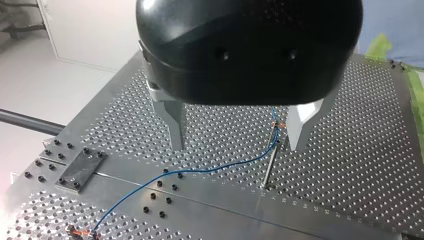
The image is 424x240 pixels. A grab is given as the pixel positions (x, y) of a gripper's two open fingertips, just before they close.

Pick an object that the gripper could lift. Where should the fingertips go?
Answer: [[262, 166], [277, 171]]

